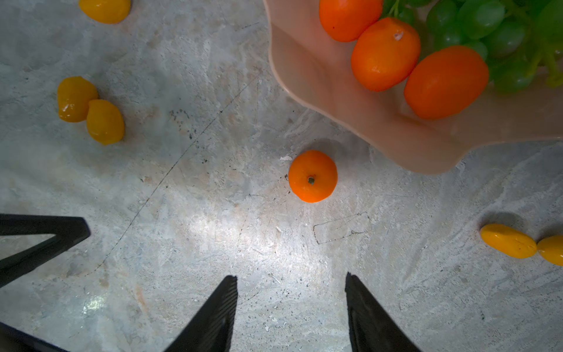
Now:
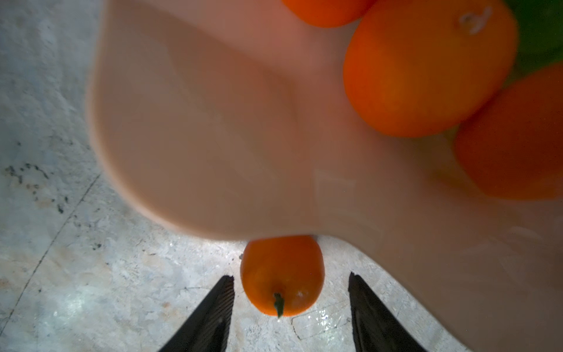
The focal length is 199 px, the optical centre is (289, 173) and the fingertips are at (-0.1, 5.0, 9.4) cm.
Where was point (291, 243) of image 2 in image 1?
[320, 155]
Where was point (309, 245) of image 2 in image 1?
[329, 159]
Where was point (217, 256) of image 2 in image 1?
[272, 174]
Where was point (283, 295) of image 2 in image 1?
[313, 178]
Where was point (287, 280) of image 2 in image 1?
[316, 172]
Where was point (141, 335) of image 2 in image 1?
[217, 226]
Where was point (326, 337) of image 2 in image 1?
[336, 244]
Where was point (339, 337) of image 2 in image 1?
[345, 244]
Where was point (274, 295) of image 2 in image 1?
[309, 178]
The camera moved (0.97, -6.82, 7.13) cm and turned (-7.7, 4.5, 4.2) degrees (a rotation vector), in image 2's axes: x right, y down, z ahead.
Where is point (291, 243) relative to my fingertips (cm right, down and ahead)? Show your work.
In image 1: (320, 155)
Lens distortion: small
Corrected for the turn = (320, 155) rotated by (7.7, -4.5, -4.2) degrees = (302, 126)
Disparity in y = 126 - 243 = -117 px
Pixels from centre = 126 - 173 = -47 px
Depth = (focal length * move down - pixels from centre * move ahead) / disparity = (199 * (-6.82) - (-47) * 7.13) / (-117) = (-1357.18 - (-335.11)) / (-117) = -1022.07 / (-117) = 8.7 cm
Right of the camera ≈ 0.1 cm
Down from the camera ≈ 2.9 cm
From the fingertips = (right, down, depth) - fingertips = (0.1, 2.9, 8.7) - (-0.1, 5.0, 9.4) = (0.2, -2.1, -0.7) cm
Between the fingers? no
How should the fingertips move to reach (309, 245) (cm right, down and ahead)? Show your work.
In image 1: (329, 159)
Lens distortion: small
Corrected for the turn = (329, 159) rotated by (7.7, -4.5, -4.2) degrees = (311, 130)
Disparity in y = 130 - 245 = -115 px
Pixels from centre = 130 - 173 = -43 px
Depth = (focal length * move down - pixels from centre * move ahead) / disparity = (199 * (-6.82) - (-43) * 7.13) / (-115) = (-1357.18 - (-306.59)) / (-115) = -1050.59 / (-115) = 9.1 cm
Right of the camera ≈ 0.9 cm
Down from the camera ≈ 3.1 cm
From the fingertips = (right, down, depth) - fingertips = (0.9, 3.1, 9.1) - (-0.1, 5.0, 9.4) = (1.0, -1.9, -0.3) cm
Between the fingers? no
